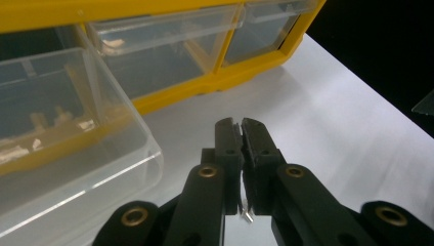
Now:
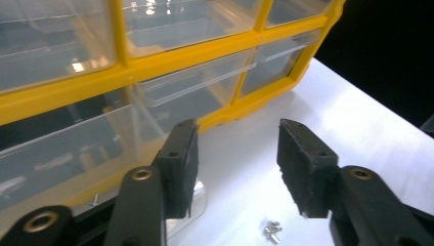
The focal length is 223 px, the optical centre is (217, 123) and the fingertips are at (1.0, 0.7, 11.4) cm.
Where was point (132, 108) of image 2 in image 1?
[84, 53]
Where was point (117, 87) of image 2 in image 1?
[62, 23]
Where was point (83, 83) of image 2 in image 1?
[12, 6]
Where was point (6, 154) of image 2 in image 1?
out of view
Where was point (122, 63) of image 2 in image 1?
out of view
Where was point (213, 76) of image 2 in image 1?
[191, 29]
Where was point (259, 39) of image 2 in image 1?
out of view
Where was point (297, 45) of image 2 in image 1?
[291, 10]
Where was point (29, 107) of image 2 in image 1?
out of view
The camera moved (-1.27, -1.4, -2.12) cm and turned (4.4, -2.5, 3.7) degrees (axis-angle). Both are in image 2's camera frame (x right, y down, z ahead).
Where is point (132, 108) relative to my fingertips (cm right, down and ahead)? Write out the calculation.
Same point in image 1: (84, 53)
Lens distortion: small
Corrected for the turn = (84, 53) rotated by (-4.4, 2.5, -3.7) degrees = (96, 81)
Disparity in x = 96 - 132 = -36 px
Pixels from centre = 96 - 217 = -121 px
Depth = (focal length · move right - pixels from centre · move ahead) / disparity = (223 · (-1.27) - (-121) · (-2.12)) / (-36) = (-283.21 - 256.52) / (-36) = -539.73 / (-36) = 15.0 cm
Right of the camera = (x - centre x) · depth / focal length = (132 - 217) · 15.0 / 223 = -5.7 cm
Down from the camera = (y - centre y) · depth / focal length = (108 - 123) · 15.0 / 223 = -1.0 cm
Offset = (right, down, depth) - fingertips = (-5.7, -1.0, 15.0) - (1.0, 0.7, 11.4) = (-6.7, -1.7, 3.6) cm
Between the fingers? no
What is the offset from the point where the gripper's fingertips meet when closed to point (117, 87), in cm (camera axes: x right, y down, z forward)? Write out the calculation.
Same point in image 1: (62, 23)
Lens distortion: small
Corrected for the turn = (62, 23) rotated by (-4.4, 2.5, -3.7) degrees = (75, 55)
Disparity in x = 75 - 117 = -42 px
Pixels from centre = 75 - 217 = -142 px
Depth = (focal length · move right - pixels from centre · move ahead) / disparity = (223 · (-1.27) - (-142) · (-2.12)) / (-42) = (-283.21 - 301.04) / (-42) = -584.25 / (-42) = 13.9 cm
Right of the camera = (x - centre x) · depth / focal length = (117 - 217) · 13.9 / 223 = -6.2 cm
Down from the camera = (y - centre y) · depth / focal length = (87 - 123) · 13.9 / 223 = -2.2 cm
Offset = (right, down, depth) - fingertips = (-6.2, -2.2, 13.9) - (1.0, 0.7, 11.4) = (-7.2, -2.9, 2.5) cm
Between the fingers? no
